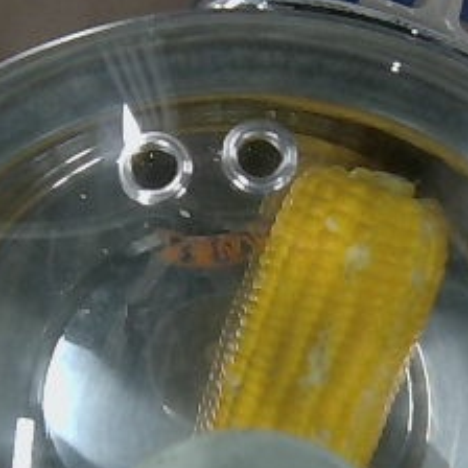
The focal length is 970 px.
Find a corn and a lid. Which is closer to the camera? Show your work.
Corn: pixel (343, 283), depth ≈ 26.1 cm
Lid: pixel (17, 310), depth ≈ 30.7 cm
Depths: 26.1 < 30.7
Answer: corn
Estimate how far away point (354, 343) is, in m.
0.263
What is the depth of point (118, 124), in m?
0.232
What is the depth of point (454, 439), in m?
0.329
